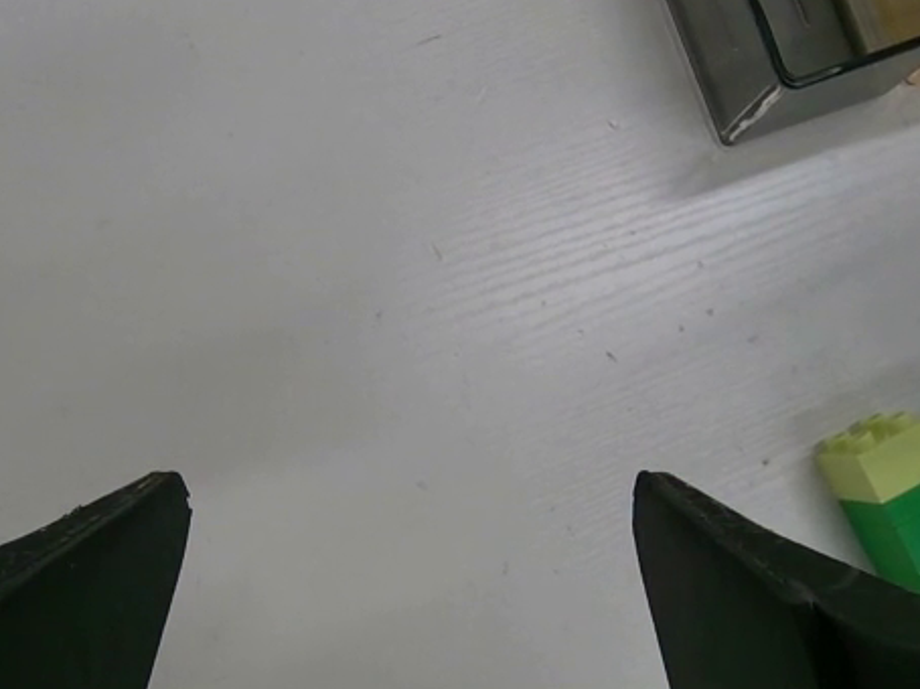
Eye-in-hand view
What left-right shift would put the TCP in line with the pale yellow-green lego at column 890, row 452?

right: 16.8 cm

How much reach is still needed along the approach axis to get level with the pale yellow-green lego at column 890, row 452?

8.0 cm

